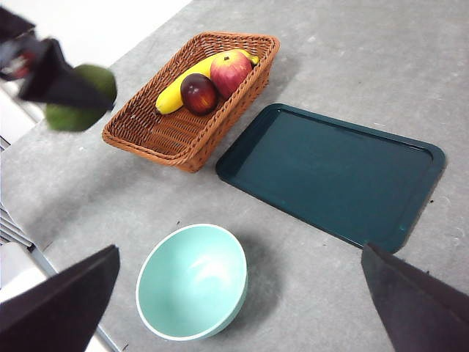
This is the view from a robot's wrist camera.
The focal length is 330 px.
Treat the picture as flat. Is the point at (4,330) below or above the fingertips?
In the picture, the point at (4,330) is below the fingertips.
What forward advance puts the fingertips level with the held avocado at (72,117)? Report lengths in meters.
Around 0.247 meters to go.
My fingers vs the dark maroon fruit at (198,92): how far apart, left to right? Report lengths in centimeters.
6.7 centimeters to the left, more or less.
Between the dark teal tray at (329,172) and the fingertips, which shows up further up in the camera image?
In the camera image, the dark teal tray at (329,172) appears further up.
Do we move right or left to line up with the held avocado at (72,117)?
Confirmed: left.
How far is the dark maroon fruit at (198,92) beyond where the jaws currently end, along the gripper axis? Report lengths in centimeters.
43.2 centimeters forward.
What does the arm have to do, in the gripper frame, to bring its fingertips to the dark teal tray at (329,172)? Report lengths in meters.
Shift 0.115 meters to the right, 0.080 meters down and 0.296 meters forward.
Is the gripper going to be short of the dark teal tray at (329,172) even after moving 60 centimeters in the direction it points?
Nope
